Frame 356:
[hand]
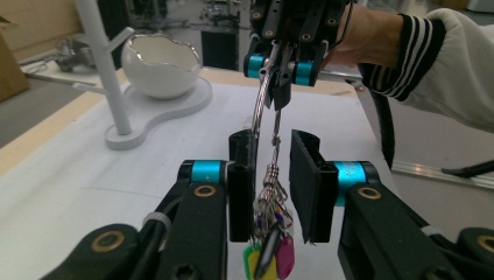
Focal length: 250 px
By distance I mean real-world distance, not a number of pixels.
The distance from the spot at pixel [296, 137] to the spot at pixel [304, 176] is 2 centimeters.
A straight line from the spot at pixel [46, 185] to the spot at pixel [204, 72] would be 41 centimeters long.
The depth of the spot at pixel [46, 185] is 31 centimeters.
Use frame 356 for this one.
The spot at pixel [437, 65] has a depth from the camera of 30 centimeters.
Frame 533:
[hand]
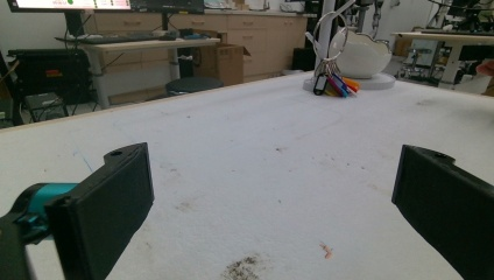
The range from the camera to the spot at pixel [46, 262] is 15 centimeters.
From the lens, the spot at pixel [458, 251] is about 7 centimeters away.
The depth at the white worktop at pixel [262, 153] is 28 centimeters.
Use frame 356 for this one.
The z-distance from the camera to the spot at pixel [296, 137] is 10 centimeters.
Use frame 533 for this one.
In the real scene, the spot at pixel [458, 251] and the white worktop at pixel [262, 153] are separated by 22 centimeters, point to point.
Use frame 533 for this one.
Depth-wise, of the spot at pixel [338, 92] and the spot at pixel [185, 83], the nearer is the spot at pixel [338, 92].
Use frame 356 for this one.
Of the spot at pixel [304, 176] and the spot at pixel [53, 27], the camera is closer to the spot at pixel [304, 176].
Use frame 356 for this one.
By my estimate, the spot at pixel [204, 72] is 63 centimeters from the camera.
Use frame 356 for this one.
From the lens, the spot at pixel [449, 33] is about 28 centimeters away.
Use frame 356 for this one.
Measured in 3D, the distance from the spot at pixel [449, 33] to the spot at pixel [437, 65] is 4 centimeters.
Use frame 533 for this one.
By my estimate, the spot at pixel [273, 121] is 37 centimeters from the camera.
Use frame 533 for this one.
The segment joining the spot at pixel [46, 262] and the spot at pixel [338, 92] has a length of 48 centimeters.
